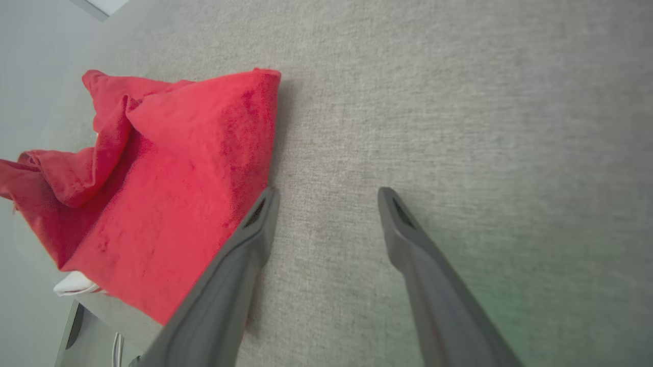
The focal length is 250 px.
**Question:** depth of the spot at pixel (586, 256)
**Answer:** Around 3.2 in.

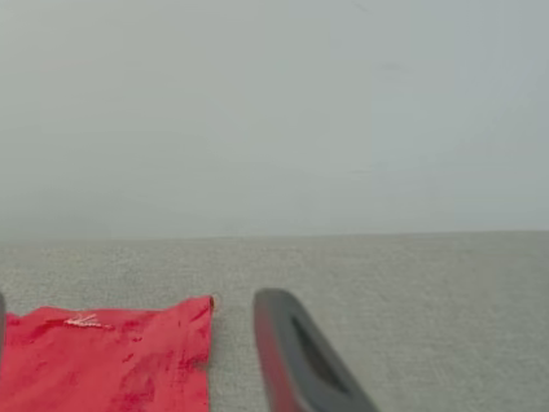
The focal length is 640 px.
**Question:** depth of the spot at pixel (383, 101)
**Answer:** Around 25.0 in.

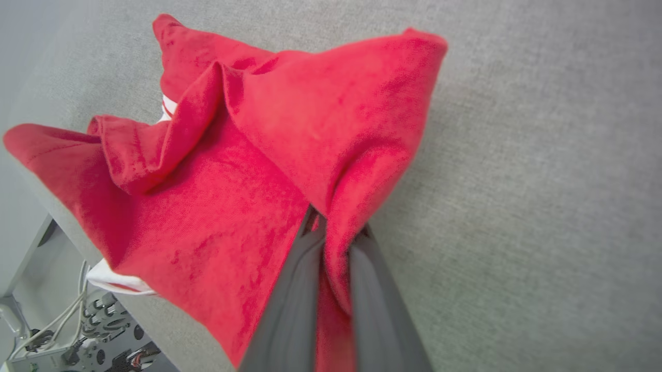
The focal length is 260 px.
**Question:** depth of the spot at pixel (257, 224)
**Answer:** Around 5.5 in.

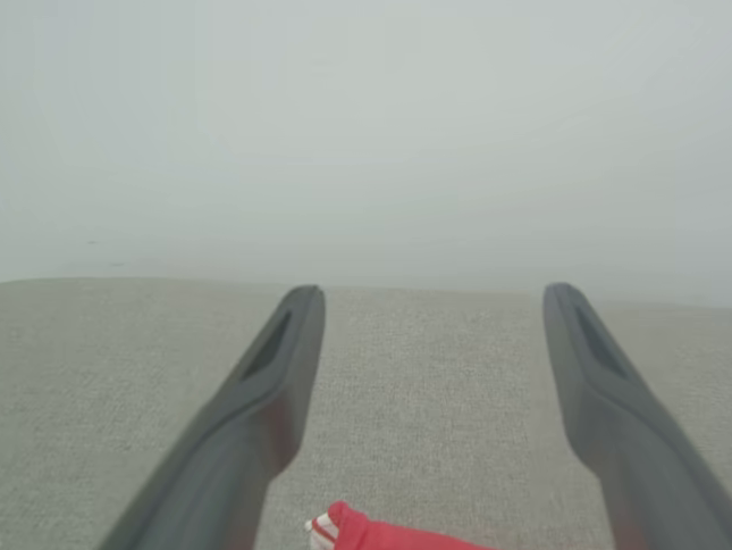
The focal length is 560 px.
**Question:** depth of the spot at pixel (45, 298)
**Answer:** Around 19.4 in.

